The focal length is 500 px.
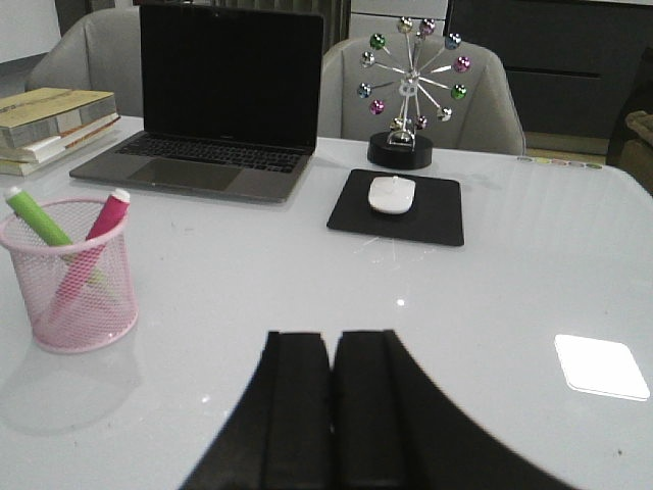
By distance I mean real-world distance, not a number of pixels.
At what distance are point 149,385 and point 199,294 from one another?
0.115 metres

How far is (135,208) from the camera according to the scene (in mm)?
623

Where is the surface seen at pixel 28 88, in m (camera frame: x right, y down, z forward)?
(-0.653, -0.320, 1.121)

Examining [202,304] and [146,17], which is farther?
[146,17]

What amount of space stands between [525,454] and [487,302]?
6.75 inches

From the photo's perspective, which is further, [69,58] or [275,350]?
[69,58]

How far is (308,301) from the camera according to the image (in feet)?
1.556

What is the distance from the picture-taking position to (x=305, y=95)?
802 mm

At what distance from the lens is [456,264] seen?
1.788ft

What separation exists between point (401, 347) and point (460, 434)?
1.19 inches

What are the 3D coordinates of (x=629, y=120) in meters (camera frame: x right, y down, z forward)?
(0.951, -0.349, 1.577)

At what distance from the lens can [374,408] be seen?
0.296 feet

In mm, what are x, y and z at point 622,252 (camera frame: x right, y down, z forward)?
(348, 23, 590)

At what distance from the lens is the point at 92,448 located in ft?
1.069

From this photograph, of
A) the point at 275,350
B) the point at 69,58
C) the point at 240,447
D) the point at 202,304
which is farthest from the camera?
the point at 69,58

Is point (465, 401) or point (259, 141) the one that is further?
point (259, 141)

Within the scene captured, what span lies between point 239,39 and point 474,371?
62.0 cm

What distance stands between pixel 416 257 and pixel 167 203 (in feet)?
1.049

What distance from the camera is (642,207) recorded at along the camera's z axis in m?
0.706

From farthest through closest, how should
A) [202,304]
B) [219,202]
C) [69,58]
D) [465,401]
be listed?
[69,58], [219,202], [202,304], [465,401]

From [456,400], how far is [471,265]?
0.202 metres

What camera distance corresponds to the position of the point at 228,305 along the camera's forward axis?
0.462 m

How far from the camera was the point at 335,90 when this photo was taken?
102.9 cm
